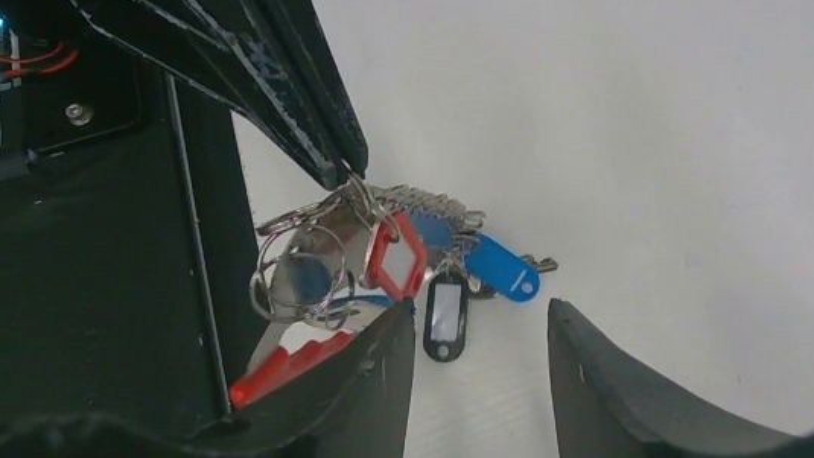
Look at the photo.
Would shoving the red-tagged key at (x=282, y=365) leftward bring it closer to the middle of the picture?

no

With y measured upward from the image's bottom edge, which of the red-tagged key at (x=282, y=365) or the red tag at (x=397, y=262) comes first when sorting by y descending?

the red tag

